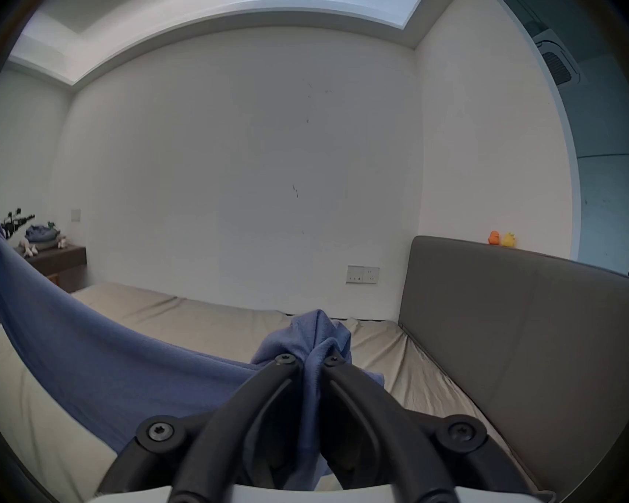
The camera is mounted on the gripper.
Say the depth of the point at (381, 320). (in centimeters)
110.1 cm.
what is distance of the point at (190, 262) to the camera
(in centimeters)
101.2 cm.
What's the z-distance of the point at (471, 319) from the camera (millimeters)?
532 mm.
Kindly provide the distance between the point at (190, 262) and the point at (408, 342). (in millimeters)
1190 mm.
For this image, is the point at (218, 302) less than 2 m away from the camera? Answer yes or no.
Yes.
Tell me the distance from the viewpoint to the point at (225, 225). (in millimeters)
1001 mm.
